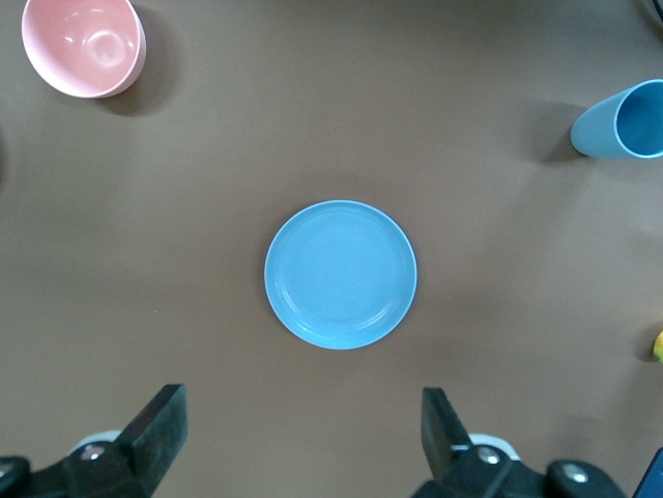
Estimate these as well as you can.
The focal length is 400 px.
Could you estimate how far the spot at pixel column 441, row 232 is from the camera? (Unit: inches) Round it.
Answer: Roughly 21 in from the viewpoint.
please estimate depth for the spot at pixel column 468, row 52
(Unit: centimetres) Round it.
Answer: That's 50 cm.
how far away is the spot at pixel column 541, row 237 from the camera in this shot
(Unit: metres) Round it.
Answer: Depth: 0.53 m.
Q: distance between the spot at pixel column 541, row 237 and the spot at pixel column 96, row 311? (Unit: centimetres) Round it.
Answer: Estimated: 62 cm.
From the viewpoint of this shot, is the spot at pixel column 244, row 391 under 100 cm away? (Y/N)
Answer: Y
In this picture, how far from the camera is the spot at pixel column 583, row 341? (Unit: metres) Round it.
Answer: Depth: 0.55 m.
